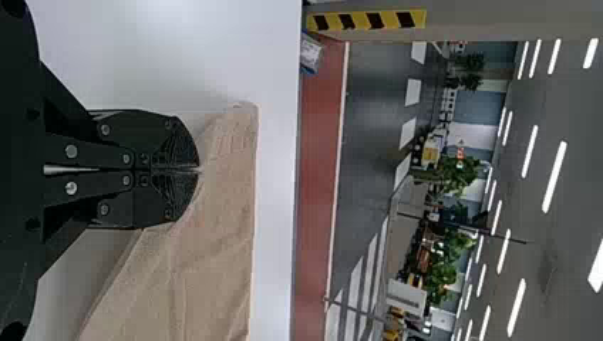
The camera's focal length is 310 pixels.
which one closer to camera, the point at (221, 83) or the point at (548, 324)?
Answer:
the point at (221, 83)
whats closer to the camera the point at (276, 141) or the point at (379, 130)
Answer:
the point at (276, 141)
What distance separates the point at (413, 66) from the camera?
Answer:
6.48 m
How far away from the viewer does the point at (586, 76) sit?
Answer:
4.70 m
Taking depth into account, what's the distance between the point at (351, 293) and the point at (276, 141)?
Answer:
4.85 m
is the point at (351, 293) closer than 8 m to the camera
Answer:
yes
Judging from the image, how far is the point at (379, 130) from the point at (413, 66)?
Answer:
2.64 m
